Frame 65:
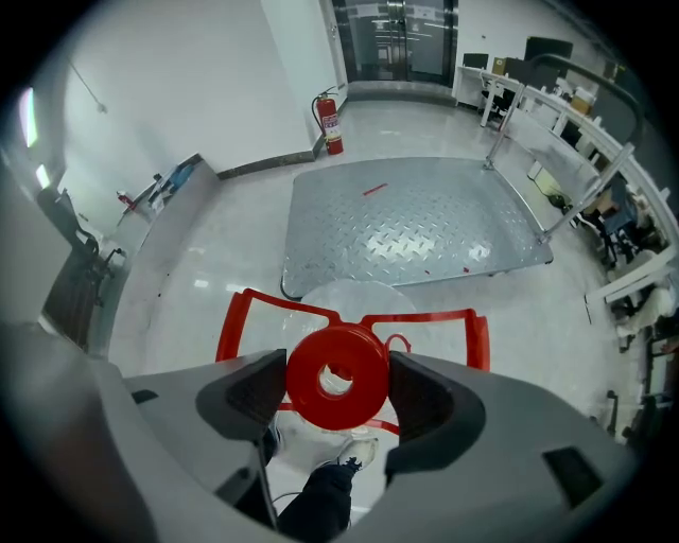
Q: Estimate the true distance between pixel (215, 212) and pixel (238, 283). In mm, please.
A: approx. 785mm
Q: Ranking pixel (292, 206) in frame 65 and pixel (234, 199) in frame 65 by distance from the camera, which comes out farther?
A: pixel (234, 199) in frame 65
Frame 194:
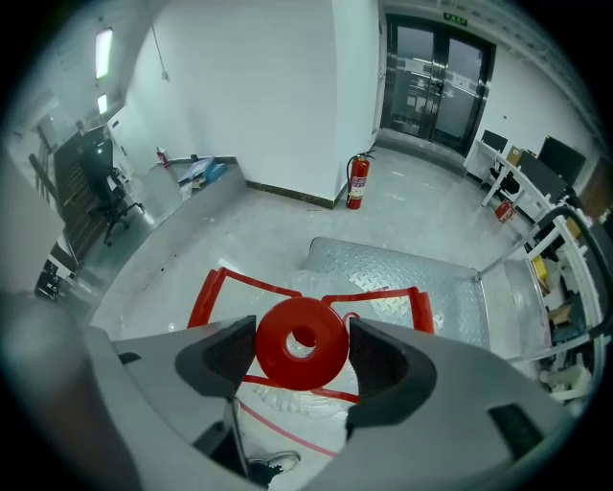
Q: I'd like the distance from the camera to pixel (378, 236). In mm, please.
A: approx. 987mm
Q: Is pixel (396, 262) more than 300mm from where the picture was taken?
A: yes
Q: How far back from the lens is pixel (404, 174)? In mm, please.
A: approx. 1527mm
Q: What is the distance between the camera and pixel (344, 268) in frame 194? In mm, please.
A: approx. 667mm
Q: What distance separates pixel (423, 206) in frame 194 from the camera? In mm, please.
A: approx. 1147mm
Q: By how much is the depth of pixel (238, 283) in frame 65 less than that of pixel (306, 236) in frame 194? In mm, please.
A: 294mm
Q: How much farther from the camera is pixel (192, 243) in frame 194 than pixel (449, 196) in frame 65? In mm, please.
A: 619mm
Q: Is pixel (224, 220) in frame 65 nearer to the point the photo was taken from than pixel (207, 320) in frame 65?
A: no
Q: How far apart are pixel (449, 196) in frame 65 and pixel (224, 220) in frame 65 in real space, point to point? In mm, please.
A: approx. 1343mm
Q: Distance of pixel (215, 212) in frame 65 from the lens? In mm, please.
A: approx. 1068mm
